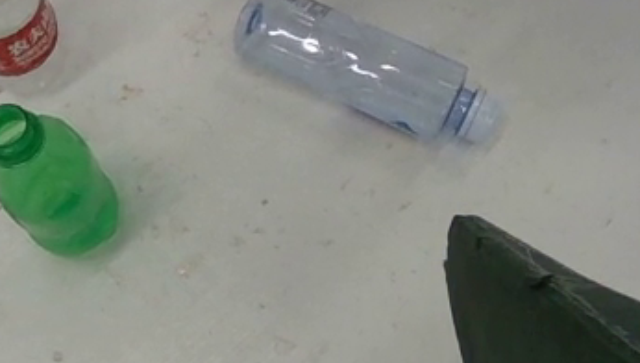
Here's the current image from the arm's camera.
**Question:** Estimate, in the real 3D scene, the distance from the capless green bottle at (x=50, y=184) to the surface at (x=589, y=10). In centimeters, please.
**Answer:** 40.8

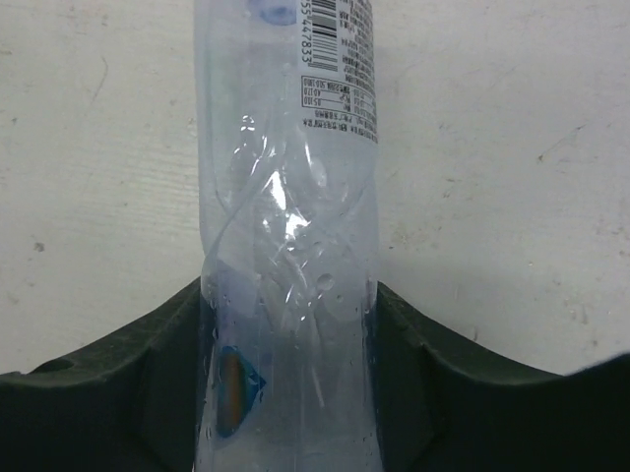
**Question:** Estimate, in the real 3D scene, the distance from the surface at (x=19, y=54) to the surface at (x=498, y=369). In centimeters, please.
**Answer:** 20.1

